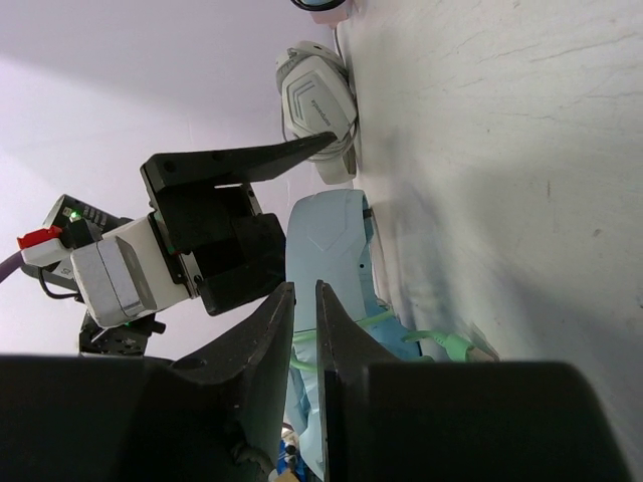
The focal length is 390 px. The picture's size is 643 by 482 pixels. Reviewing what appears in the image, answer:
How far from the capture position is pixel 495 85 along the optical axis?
118 millimetres

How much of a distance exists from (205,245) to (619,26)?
0.748ft

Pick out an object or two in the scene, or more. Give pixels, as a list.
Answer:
- thin pale green cable (452, 344)

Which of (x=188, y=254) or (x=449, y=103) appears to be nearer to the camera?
(x=449, y=103)

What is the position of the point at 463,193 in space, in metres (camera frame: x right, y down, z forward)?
(0.058, -0.022, 0.161)

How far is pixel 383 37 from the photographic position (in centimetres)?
27.3

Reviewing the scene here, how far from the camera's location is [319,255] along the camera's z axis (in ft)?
0.723

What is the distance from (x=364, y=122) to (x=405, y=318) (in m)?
0.234

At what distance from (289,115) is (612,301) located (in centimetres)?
47.9

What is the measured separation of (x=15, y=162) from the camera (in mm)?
837

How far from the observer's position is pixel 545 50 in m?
0.091

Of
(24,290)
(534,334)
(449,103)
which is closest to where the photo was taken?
(534,334)

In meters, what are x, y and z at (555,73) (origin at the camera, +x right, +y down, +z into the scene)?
(0.053, -0.039, 0.088)

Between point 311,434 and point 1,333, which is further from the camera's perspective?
point 1,333

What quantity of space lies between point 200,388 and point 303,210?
7.94 inches

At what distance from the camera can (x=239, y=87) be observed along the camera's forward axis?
79.5cm

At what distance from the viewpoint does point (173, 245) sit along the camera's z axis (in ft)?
0.787

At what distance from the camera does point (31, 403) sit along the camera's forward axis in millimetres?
32
